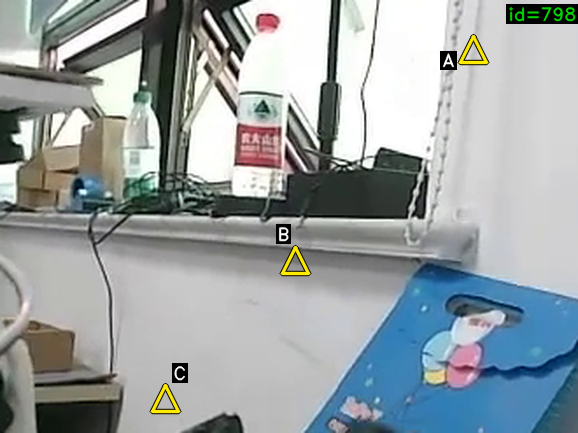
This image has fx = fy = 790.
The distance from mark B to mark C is thirty-six centimetres.
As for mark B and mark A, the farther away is mark B.
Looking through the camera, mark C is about one hundred nine centimetres away.
